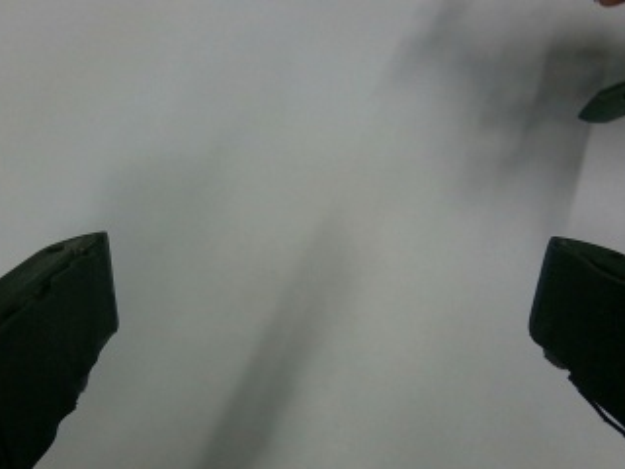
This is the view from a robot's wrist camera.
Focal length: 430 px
From the look of it, point <495, 266> is 23.1 centimeters from the camera.
The direct distance between point <325, 127> and point <41, 221> works out to 15.6 centimeters.
Between point <125, 391> and point <75, 94>, the more distant from the lens is point <75, 94>.
In the real scene, point <495, 266> and point <125, 391> are separated by 19.2 centimeters, point to point.
From the look of it, point <41, 221> is 19.4 centimeters from the camera.
